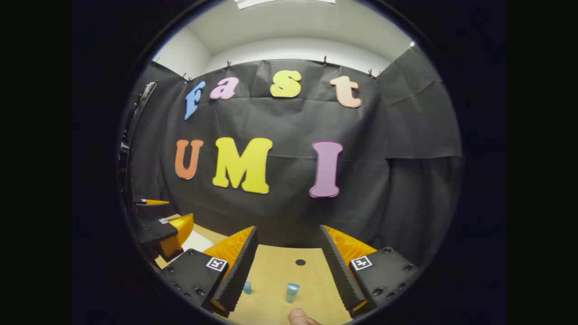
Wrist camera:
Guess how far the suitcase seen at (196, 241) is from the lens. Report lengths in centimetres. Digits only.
66.7
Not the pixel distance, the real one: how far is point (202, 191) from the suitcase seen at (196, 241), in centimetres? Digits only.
36.1
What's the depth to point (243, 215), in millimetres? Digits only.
785
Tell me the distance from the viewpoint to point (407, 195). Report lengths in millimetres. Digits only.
662
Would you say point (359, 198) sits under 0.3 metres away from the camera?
No.
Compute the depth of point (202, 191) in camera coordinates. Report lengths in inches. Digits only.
31.6
